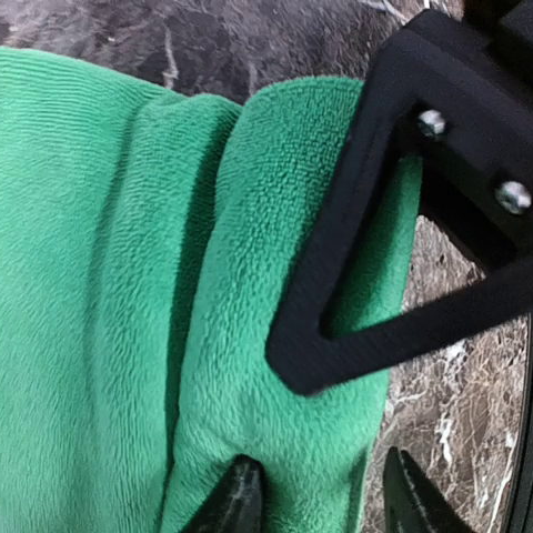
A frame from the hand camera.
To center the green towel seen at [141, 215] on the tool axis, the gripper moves 1.9 in to the left and 2.4 in up.
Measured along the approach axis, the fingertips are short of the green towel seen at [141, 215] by 1.2 in.
